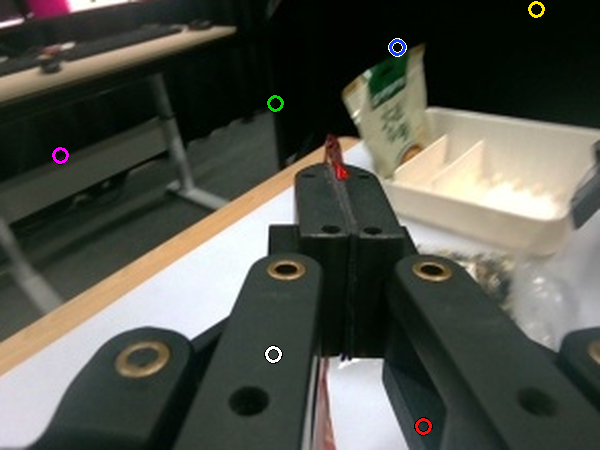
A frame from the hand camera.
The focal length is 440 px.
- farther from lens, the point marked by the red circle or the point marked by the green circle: The point marked by the green circle
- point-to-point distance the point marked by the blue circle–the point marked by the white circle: 145 cm
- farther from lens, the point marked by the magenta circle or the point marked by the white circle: The point marked by the magenta circle
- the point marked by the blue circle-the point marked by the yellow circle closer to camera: The point marked by the yellow circle
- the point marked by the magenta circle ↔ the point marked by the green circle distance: 109 cm
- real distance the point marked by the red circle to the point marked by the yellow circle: 120 cm
